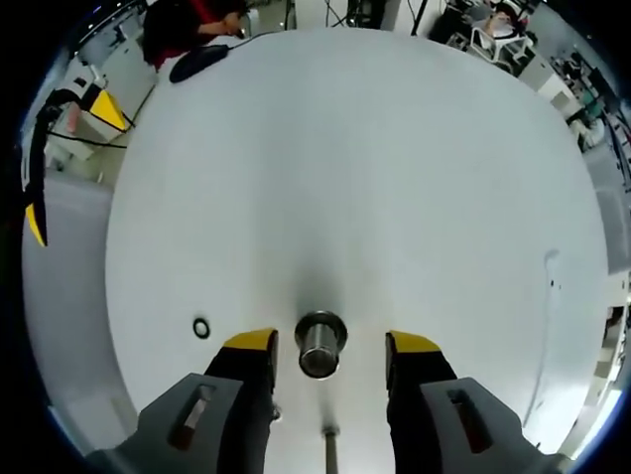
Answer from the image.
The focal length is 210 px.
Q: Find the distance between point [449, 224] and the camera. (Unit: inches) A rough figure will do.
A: Somewhere near 6 inches.
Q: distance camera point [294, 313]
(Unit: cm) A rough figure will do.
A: It's about 15 centimeters away.
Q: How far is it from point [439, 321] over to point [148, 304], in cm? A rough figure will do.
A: 28 centimeters
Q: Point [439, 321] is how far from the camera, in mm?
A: That's 146 millimeters.
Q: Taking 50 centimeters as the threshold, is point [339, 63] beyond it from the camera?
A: nope
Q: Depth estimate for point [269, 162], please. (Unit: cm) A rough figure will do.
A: The depth is 18 centimeters.
